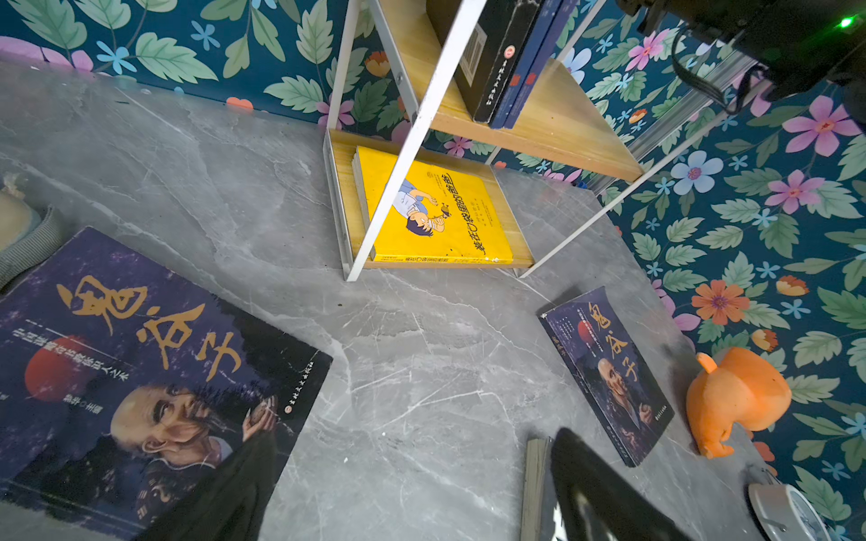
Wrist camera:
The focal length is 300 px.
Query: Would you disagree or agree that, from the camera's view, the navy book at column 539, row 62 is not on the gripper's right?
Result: disagree
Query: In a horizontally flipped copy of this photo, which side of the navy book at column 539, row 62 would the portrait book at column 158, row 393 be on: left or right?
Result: right
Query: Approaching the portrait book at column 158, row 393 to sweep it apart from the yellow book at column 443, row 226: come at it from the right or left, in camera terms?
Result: right
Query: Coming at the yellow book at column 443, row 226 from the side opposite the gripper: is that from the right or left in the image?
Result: right
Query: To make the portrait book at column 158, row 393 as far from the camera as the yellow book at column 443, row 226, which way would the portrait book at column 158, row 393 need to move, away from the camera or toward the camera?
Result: away from the camera
